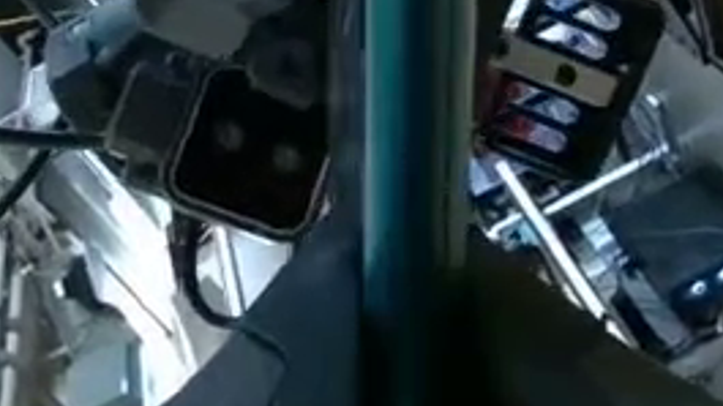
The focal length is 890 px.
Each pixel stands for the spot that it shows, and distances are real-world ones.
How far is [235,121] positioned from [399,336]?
0.179m

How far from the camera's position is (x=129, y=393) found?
163.02 inches

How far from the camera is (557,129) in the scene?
24.9 centimetres

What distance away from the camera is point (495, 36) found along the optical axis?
22.7 centimetres

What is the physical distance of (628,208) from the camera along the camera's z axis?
14.760ft

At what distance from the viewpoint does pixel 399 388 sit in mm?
85

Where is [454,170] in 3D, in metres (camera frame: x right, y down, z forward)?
(0.008, -0.003, 0.081)

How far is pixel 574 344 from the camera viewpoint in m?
0.074

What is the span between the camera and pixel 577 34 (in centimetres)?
24.3

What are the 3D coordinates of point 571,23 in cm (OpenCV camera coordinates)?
(5.7, -5.0, 24.2)

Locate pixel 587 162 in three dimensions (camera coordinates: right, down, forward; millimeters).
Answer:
(64, -12, 254)

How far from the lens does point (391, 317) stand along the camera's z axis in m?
0.084

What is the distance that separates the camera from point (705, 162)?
172.43 inches

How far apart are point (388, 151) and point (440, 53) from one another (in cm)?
1.0
